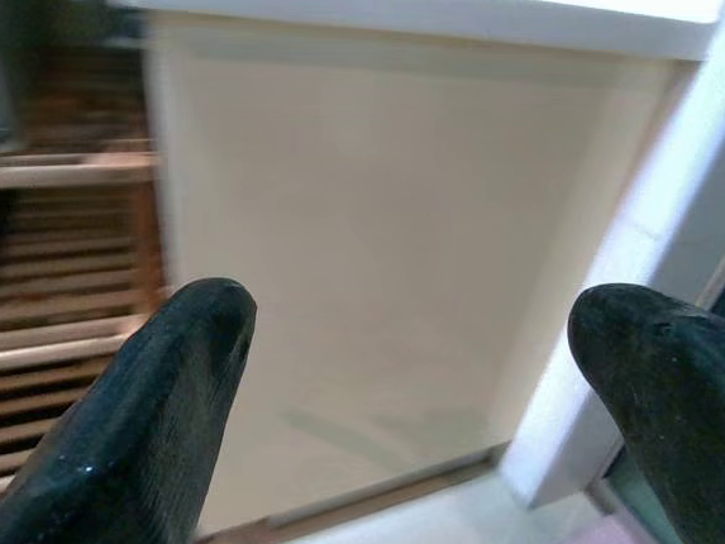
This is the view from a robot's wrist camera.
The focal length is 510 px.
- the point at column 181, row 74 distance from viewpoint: 35 cm
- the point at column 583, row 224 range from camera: 62 cm
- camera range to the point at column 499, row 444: 91 cm
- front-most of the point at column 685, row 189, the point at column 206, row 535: the point at column 685, row 189
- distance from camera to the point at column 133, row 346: 7 cm
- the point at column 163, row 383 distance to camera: 7 cm
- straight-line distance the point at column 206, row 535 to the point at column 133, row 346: 82 cm
